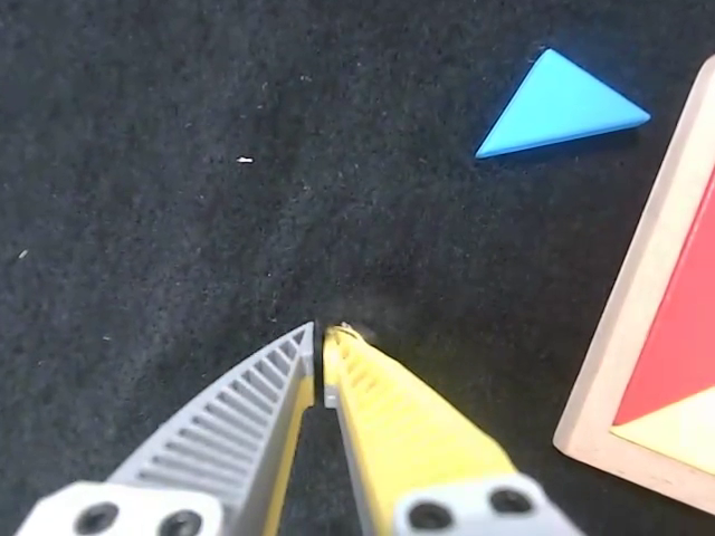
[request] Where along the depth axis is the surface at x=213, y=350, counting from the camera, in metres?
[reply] About 0.145 m.
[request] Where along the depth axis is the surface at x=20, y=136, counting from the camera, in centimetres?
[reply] About 14.7 cm.
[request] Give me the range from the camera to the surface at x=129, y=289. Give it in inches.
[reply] About 5.7 in.
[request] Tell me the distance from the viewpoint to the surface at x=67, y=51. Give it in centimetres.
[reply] About 14.8 cm.
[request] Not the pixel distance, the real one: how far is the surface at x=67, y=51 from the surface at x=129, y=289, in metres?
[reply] About 0.072 m.
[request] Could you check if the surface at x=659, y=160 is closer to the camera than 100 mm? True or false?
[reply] False.
